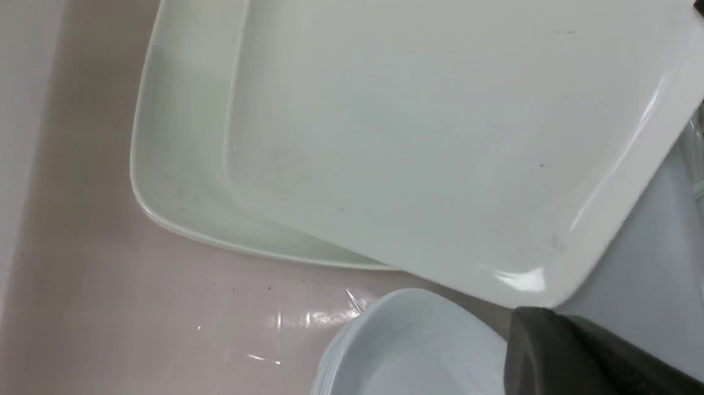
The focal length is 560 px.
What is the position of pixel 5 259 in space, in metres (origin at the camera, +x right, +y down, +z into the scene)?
(-0.198, 0.035, 0.319)

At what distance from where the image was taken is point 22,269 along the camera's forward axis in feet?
1.05

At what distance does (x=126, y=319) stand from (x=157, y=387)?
0.144ft

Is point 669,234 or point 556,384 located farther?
point 669,234

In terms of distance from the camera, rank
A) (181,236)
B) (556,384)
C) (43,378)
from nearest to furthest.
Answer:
(556,384) → (43,378) → (181,236)

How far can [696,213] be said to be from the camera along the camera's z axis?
31.8cm

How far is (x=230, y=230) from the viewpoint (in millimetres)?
340

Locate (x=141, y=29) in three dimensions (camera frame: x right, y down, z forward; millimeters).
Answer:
(-152, -121, 404)

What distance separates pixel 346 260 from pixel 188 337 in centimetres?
10.7

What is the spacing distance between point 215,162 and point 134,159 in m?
0.06

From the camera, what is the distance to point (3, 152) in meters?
0.34

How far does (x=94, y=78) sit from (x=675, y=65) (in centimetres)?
34.5

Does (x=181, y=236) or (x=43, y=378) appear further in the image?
(x=181, y=236)

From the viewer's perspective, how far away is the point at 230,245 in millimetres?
333

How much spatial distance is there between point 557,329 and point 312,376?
272mm

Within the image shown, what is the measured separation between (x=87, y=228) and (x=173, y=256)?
5.4 cm

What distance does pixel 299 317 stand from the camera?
364mm

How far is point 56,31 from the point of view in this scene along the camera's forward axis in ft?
1.23

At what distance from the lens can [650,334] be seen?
1.047 feet

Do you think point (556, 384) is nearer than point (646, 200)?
Yes

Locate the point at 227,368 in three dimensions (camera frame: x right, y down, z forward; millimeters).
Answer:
(-75, 104, 338)

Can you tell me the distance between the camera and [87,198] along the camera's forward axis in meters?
0.35

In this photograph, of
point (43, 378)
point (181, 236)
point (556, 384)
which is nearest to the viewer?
point (556, 384)
